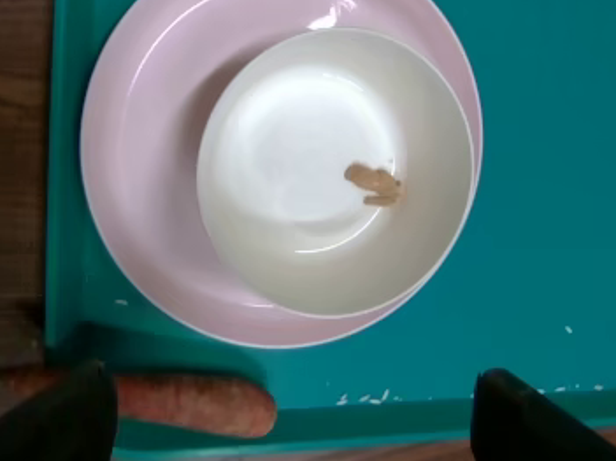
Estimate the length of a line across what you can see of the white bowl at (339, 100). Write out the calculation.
Actual size ≈ 12.0 cm
Opposite edges: (271, 300), (399, 45)
Size in pixels = √((399 − 271)² + (300 − 45)²) = 285 px
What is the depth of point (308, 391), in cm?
29.9
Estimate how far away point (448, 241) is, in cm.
25.9
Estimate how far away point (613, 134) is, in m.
0.33
